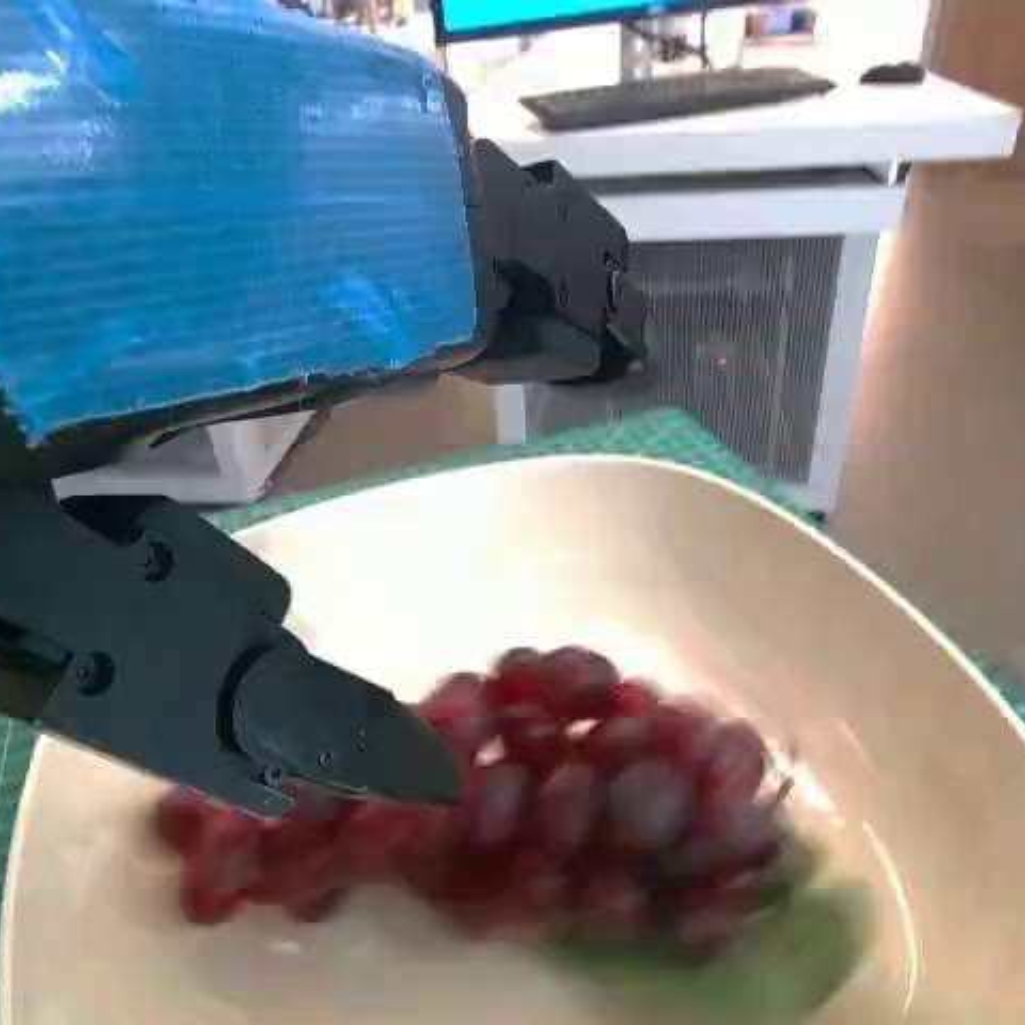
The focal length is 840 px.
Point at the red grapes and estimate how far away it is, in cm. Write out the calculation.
Location: (528, 823)
Edges: (476, 932), (493, 666)
Apparent size = sqrt((493 - 476)^2 + (932 - 666)^2) = 267 px
Actual size ≈ 6.5 cm
Depth = focal length * actual size / apparent size = 840 * 6.5 / 267 = 20.4 cm
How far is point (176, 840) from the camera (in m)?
0.211
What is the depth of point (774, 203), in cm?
106.4
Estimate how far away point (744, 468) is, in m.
0.400
